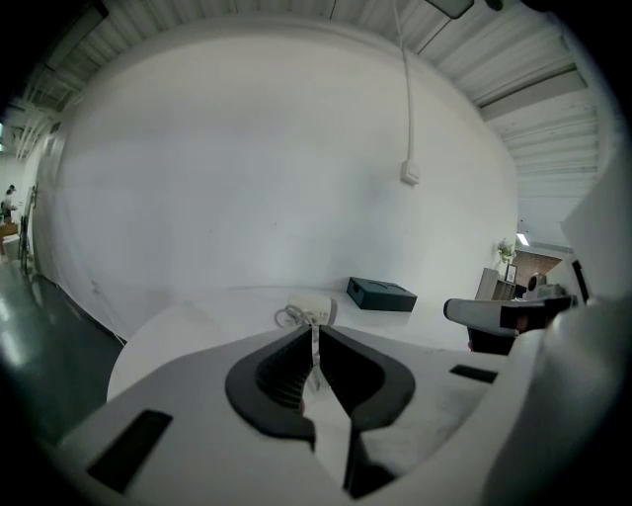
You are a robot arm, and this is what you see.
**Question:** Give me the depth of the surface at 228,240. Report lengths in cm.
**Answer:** 50.3

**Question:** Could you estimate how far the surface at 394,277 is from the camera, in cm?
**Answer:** 65.0

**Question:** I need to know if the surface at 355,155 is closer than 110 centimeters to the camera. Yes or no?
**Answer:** yes

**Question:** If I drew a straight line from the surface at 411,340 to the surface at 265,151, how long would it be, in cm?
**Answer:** 77.4

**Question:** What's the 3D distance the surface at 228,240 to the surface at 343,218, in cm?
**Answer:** 44.0

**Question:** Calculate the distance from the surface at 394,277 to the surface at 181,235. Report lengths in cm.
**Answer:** 93.1

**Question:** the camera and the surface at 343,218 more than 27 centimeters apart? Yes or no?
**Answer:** yes

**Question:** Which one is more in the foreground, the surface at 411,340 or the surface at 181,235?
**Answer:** surface at 411,340

